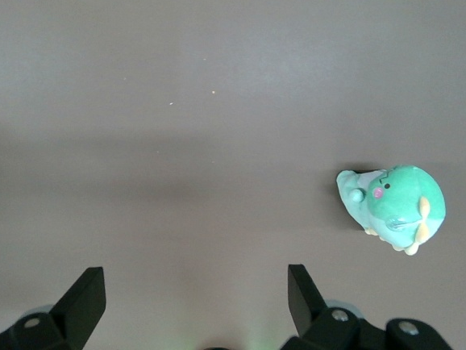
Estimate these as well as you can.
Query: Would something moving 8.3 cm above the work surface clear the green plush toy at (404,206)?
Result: no
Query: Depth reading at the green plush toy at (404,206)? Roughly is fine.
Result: about 44 cm
